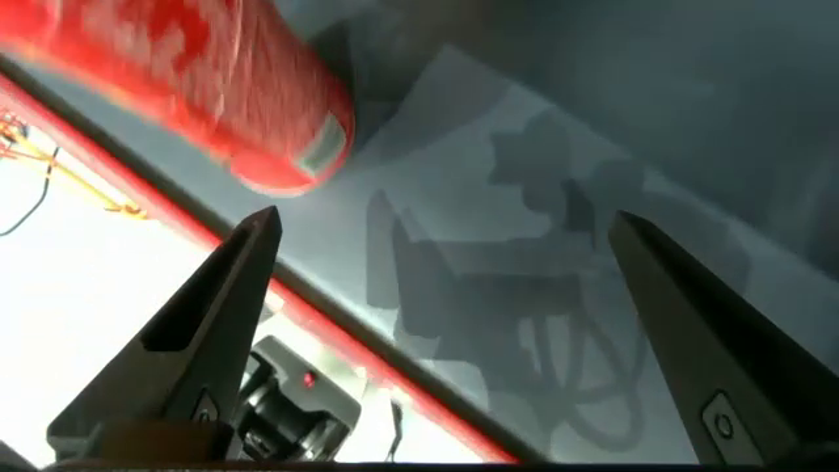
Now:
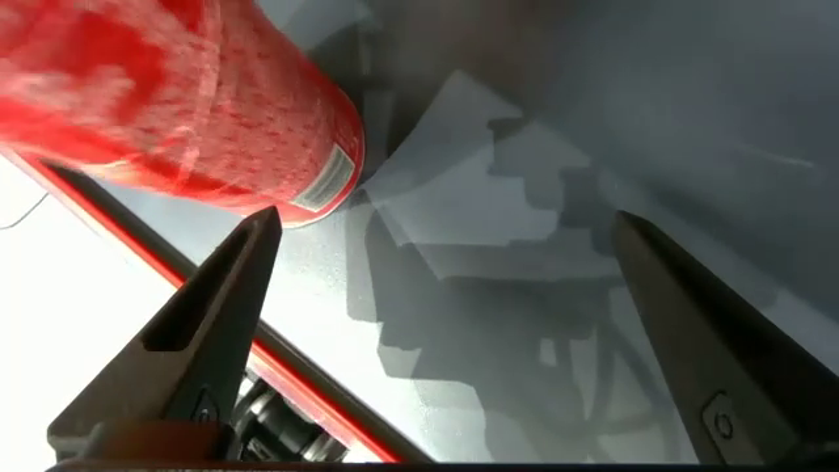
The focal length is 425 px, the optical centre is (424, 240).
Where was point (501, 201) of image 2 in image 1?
[490, 159]
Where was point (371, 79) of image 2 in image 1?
[367, 54]
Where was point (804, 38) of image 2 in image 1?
out of view
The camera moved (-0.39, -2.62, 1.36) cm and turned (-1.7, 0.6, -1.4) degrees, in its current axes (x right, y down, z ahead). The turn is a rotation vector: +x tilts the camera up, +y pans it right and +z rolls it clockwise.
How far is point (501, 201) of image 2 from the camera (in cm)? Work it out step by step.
In image 1: (490, 159)
Lens distortion: small
Corrected for the turn = (490, 159) rotated by (1.7, -0.6, 1.4) degrees = (488, 148)
Shift in y = 148 - 201 = -53 px
Pixels from centre = 148 - 240 = -92 px
Depth = (focal length * move down - pixels from centre * move ahead) / shift = (425 * (-2.62) - (-92) * 1.36) / (-53) = (-1113.5 - (-125.12)) / (-53) = -988.38 / (-53) = 18.6 cm
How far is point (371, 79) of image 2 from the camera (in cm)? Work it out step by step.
In image 1: (367, 54)
Lens distortion: small
Corrected for the turn = (367, 54) rotated by (1.7, -0.6, 1.4) degrees = (366, 37)
Shift in y = 37 - 79 = -42 px
Pixels from centre = 37 - 240 = -203 px
Depth = (focal length * move down - pixels from centre * move ahead) / shift = (425 * (-2.62) - (-203) * 1.36) / (-42) = (-1113.5 - (-276.08)) / (-42) = -837.42 / (-42) = 19.9 cm
